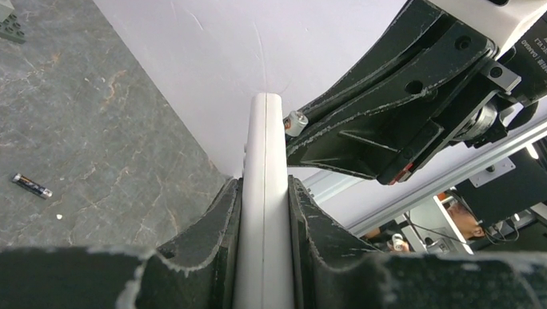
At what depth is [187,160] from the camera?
2.456 feet

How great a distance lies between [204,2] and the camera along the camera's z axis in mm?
786

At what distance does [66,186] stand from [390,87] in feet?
1.361

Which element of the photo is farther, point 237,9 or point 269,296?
point 237,9

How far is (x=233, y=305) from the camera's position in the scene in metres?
0.087

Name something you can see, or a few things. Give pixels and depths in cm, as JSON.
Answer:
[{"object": "white remote", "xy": [264, 130], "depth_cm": 15.1}, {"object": "table", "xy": [102, 94], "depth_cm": 60.5}]

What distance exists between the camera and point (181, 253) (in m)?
0.075

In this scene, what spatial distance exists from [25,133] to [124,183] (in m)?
0.152

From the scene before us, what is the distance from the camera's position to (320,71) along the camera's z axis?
2.634 ft

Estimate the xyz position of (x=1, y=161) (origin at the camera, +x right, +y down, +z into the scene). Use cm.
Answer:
(-29.9, 0.8, 37.2)

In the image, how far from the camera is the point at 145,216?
0.529 m

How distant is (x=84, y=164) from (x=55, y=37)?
0.261 meters

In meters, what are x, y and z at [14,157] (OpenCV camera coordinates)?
(-0.296, 0.004, 0.389)

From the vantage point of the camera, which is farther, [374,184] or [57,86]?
[374,184]

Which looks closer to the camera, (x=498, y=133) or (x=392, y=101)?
(x=392, y=101)

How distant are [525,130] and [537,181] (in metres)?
0.204

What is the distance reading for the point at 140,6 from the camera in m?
0.800

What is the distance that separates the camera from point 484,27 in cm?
18.7
